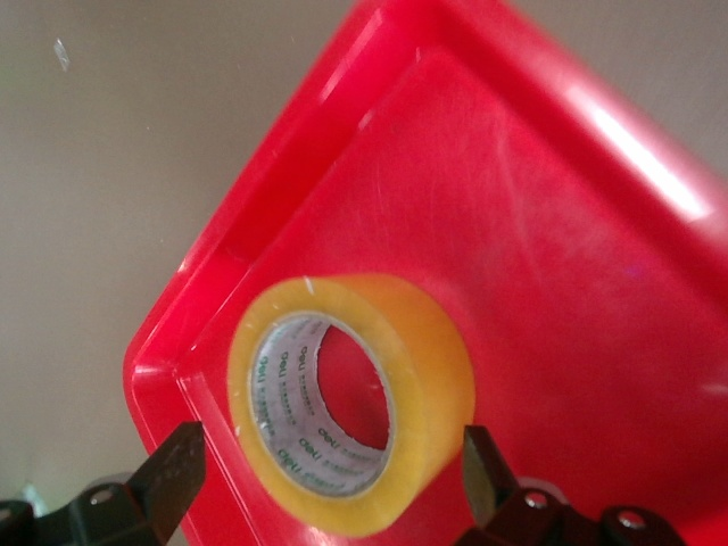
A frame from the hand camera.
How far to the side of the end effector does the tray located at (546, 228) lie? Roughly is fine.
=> right by 9 cm
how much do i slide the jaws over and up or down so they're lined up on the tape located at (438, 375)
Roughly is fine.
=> right by 4 cm, up by 2 cm
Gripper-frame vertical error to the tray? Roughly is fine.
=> up by 8 cm
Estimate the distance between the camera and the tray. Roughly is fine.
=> 18 cm
